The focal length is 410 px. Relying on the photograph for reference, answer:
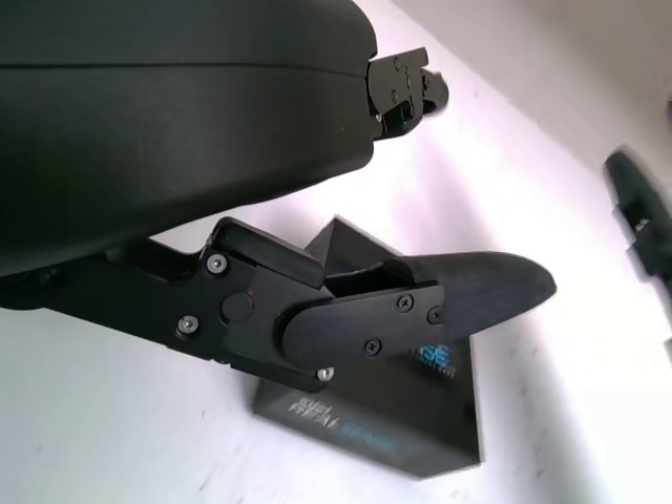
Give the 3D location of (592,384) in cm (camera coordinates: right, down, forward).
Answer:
(21.0, 11.1, 33.3)

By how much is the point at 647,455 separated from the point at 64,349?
408mm

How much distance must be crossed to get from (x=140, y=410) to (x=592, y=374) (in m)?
0.35

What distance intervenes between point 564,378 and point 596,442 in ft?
0.15

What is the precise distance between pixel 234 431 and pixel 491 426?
163 millimetres

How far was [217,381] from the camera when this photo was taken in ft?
0.56

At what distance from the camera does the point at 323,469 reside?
174mm

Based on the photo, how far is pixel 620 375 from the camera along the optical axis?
0.36 meters

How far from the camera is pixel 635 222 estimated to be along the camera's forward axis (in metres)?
0.27

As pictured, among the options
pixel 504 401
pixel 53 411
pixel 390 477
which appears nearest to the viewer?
pixel 53 411

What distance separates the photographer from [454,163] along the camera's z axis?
0.41 m

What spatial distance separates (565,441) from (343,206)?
0.727 feet

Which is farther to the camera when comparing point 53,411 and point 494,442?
point 494,442

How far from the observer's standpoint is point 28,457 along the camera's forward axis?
0.12 metres

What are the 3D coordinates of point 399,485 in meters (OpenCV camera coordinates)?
(0.030, 0.111, 0.191)

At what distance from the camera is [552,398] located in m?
0.30

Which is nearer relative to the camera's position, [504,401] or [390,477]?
[390,477]

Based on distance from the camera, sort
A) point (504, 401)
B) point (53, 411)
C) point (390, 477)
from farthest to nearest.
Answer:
point (504, 401)
point (390, 477)
point (53, 411)

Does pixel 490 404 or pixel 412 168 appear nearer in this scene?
pixel 490 404

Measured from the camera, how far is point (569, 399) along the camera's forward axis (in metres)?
0.31

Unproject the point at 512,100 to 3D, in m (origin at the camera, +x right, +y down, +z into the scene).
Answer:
(0.264, -0.220, 0.608)

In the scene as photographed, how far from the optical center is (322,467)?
175mm

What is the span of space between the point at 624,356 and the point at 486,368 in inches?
8.06
